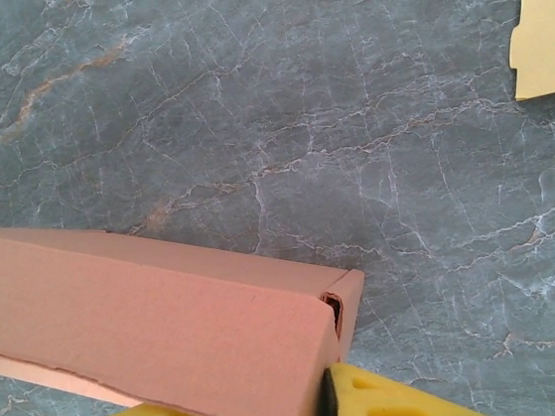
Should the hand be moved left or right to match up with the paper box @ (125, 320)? left
